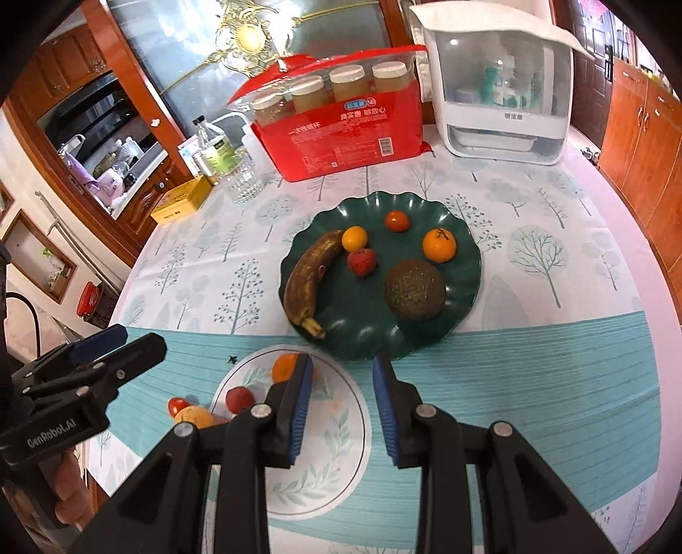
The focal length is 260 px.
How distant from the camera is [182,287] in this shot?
0.415 m

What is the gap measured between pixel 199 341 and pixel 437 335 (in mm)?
320

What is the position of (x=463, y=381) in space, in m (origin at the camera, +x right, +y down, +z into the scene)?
(0.119, 0.086, 0.225)

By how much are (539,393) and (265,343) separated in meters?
0.316

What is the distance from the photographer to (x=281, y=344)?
0.301 m

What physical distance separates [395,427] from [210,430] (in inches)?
2.38

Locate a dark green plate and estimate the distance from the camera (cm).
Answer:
(461,312), 23.5 cm

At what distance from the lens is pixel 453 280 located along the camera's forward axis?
0.264 meters

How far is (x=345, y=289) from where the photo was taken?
1.012ft

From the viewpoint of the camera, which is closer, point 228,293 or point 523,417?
point 523,417

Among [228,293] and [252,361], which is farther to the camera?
[228,293]

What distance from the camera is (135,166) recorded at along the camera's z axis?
109.0 centimetres

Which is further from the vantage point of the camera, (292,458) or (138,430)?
(138,430)

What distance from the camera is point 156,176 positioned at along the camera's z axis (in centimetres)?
122.5

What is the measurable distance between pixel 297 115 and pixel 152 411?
51.9cm

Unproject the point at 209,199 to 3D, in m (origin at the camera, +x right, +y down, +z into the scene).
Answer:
(-0.335, -0.237, 0.569)

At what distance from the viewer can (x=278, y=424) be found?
0.073m

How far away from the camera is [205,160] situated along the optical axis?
537 mm
